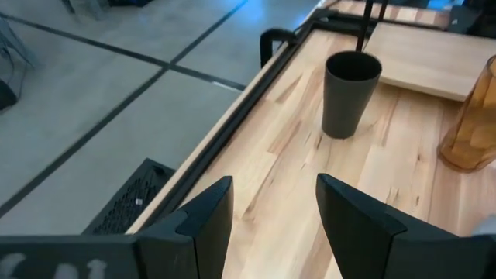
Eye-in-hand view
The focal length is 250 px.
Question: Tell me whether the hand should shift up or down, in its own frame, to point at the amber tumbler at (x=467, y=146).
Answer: down

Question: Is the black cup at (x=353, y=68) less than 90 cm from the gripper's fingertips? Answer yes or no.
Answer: yes

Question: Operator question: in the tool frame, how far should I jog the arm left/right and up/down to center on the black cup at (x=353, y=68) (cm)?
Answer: 15.1 cm to the right / 3.0 cm up

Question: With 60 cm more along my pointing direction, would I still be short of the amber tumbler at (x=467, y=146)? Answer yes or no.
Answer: no

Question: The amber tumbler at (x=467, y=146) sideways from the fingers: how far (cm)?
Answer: 29.3 cm to the right

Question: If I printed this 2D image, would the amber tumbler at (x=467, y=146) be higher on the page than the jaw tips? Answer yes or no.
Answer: yes

